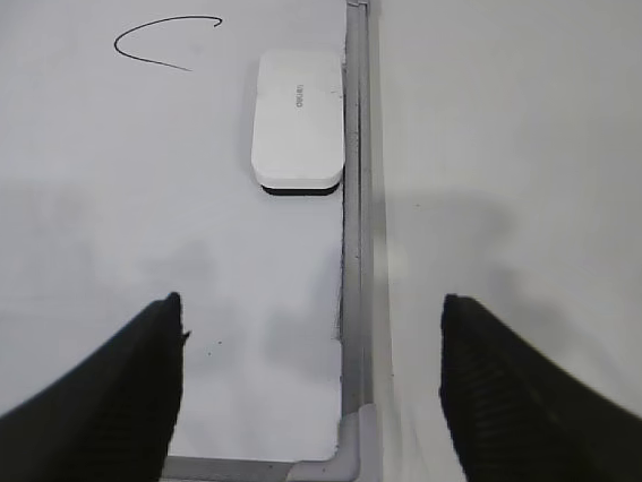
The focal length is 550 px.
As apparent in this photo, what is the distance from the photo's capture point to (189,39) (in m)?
0.473

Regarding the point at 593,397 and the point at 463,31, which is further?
the point at 463,31

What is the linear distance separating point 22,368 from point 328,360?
0.174 meters

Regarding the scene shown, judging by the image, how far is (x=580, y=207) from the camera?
0.388m

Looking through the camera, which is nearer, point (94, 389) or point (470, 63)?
point (94, 389)

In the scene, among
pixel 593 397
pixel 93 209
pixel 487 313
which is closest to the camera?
pixel 593 397

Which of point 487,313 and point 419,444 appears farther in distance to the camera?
point 419,444

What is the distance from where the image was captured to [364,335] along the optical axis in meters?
0.332

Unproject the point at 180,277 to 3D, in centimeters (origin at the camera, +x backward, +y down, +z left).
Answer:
(-35.0, 2.3, 8.8)

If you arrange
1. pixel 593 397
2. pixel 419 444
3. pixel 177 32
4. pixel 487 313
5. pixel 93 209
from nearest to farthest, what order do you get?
pixel 593 397 < pixel 487 313 < pixel 419 444 < pixel 93 209 < pixel 177 32

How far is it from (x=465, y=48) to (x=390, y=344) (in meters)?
0.282

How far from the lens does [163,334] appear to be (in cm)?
10.4

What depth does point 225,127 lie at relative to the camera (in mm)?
419

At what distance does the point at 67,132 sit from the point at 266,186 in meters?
0.161

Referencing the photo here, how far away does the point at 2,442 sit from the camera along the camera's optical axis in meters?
0.070

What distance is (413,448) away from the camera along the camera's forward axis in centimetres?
30.2

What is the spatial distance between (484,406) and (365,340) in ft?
0.774

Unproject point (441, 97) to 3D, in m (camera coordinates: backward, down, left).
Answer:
(-0.443, -0.115, -0.096)

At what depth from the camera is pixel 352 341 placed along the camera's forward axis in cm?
32.8

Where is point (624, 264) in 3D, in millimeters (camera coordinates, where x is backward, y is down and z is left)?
(-364, 15, -195)

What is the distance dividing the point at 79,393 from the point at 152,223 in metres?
0.302

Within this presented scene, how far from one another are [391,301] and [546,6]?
34.3 centimetres

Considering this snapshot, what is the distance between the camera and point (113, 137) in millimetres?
412
